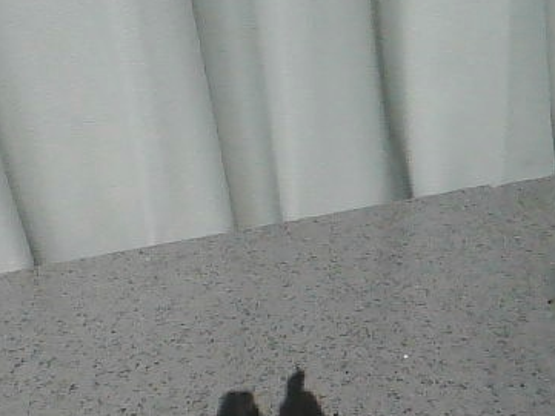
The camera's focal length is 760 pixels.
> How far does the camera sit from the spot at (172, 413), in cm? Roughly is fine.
42 cm
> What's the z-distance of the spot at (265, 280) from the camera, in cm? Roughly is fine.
54 cm
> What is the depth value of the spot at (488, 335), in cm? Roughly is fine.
46 cm
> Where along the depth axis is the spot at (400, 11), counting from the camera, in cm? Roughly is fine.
58 cm
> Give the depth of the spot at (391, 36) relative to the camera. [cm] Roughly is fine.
60 cm
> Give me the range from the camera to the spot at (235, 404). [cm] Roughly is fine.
10 cm
